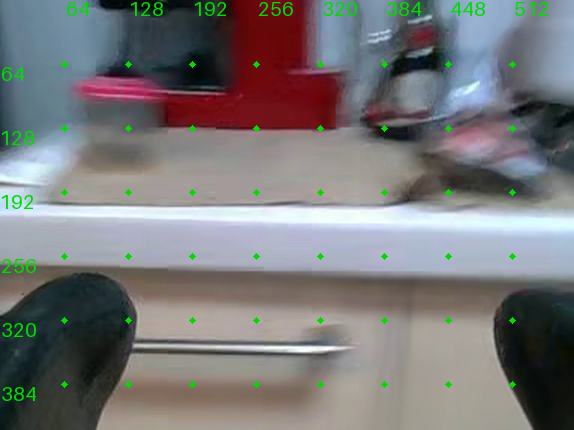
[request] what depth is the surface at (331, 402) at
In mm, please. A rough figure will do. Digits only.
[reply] 456
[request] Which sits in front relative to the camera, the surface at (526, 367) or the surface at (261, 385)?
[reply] surface at (526, 367)
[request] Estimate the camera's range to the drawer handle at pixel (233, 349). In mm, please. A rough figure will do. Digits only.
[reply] 417
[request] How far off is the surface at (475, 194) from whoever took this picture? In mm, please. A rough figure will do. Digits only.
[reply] 465
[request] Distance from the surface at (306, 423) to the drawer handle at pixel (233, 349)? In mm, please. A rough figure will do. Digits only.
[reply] 94
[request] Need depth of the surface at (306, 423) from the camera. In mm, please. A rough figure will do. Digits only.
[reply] 460
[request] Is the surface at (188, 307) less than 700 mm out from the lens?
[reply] yes
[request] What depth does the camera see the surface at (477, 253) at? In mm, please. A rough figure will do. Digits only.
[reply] 423
